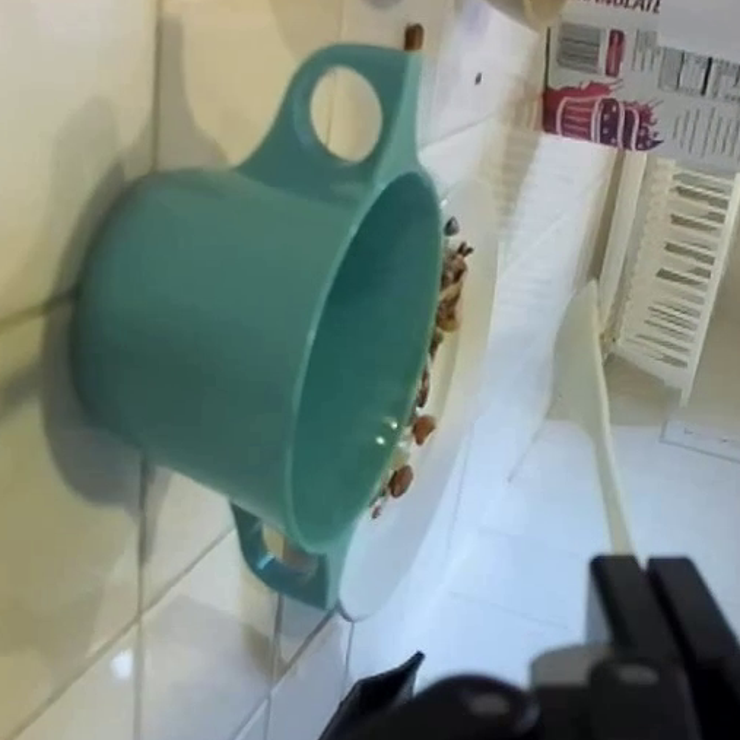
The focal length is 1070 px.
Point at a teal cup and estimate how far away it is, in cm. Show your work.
Pixel: (259, 273)
Edge pixels: (204, 483), (334, 45)
Span in the image = sqrt((334 - 204)^2 + (483 - 45)^2) = 457 px
True span: about 10.1 cm
Depth = focal length * true span / span in the image = 1070 * 10.1 / 457 = 23.6 cm
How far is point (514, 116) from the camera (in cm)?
61.2
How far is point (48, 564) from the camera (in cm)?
26.5
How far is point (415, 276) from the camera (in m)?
0.29
